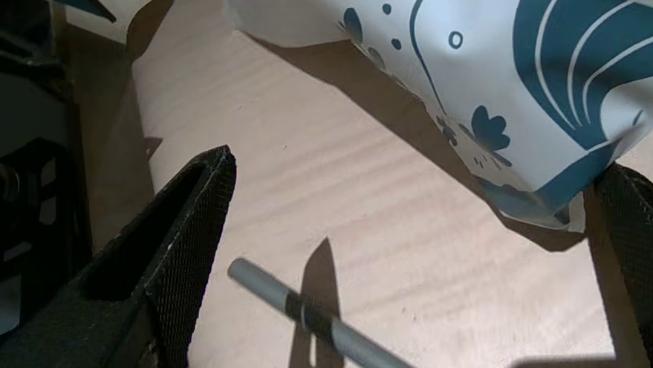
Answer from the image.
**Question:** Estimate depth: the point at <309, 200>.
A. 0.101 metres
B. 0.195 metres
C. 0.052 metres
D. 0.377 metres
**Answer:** B.

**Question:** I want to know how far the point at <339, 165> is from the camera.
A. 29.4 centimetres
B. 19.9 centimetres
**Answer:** B.

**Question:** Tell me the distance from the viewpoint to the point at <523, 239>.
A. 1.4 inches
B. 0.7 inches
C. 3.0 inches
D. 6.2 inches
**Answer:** D.

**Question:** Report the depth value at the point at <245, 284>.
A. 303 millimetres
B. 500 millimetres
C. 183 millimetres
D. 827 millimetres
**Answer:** C.

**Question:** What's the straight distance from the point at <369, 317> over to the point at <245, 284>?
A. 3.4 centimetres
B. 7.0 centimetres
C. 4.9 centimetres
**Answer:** C.

